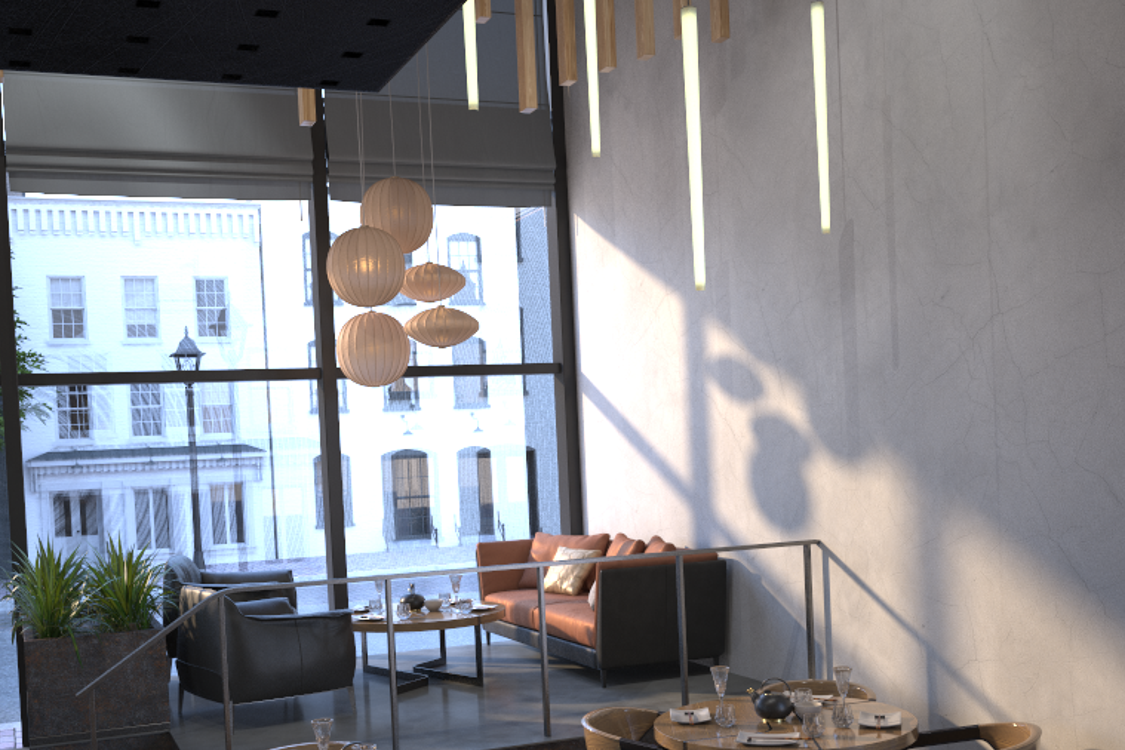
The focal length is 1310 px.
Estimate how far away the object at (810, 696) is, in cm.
591.7
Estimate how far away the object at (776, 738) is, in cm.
516.2
